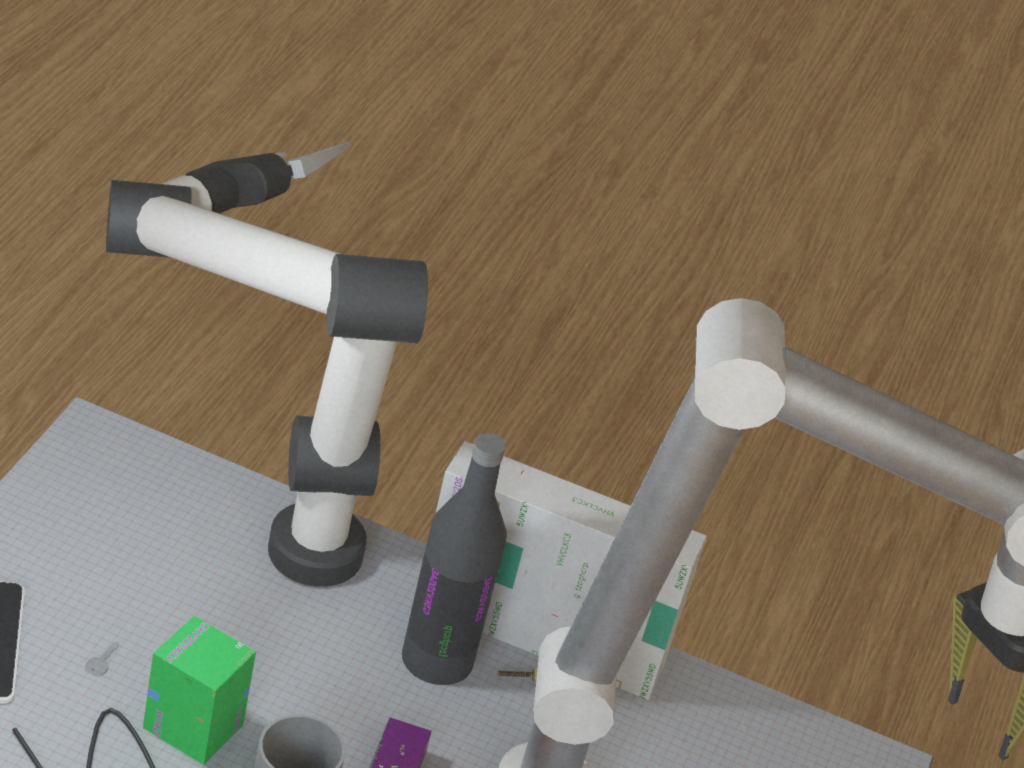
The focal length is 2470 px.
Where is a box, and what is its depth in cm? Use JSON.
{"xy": [198, 689], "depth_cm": 233.2}
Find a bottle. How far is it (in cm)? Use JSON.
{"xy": [458, 574], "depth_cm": 242.5}
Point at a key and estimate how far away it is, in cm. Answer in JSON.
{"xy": [100, 662], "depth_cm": 245.9}
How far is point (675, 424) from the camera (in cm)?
211.0
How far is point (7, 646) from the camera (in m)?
2.445
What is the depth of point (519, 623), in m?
2.566
